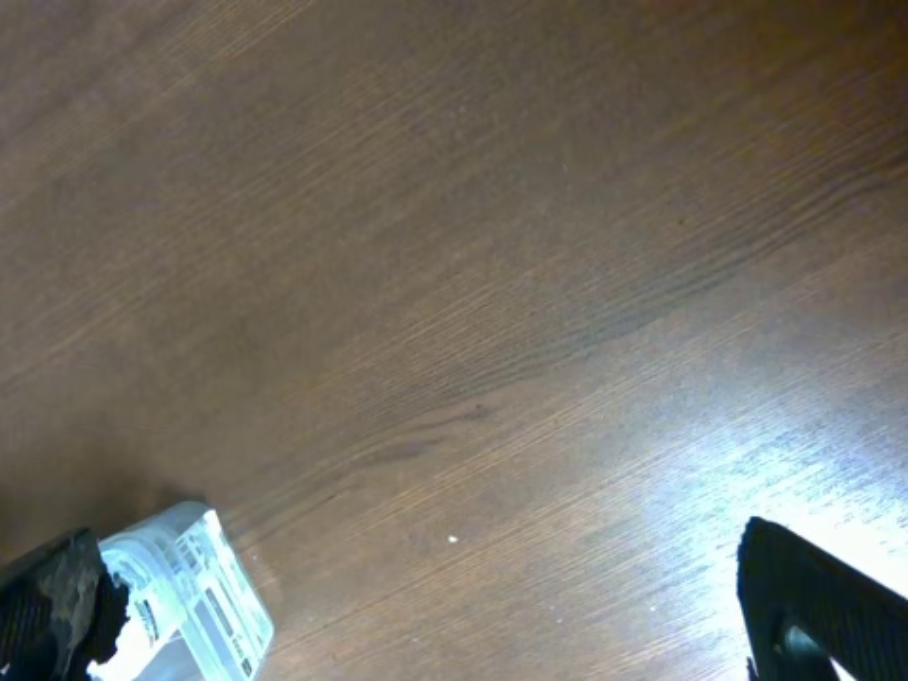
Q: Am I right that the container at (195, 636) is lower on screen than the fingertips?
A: yes
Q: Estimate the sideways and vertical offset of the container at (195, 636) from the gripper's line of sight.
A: left 10.4 centimeters, down 19.7 centimeters
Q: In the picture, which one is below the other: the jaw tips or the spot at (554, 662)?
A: the spot at (554, 662)
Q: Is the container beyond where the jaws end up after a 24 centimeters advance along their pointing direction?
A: no
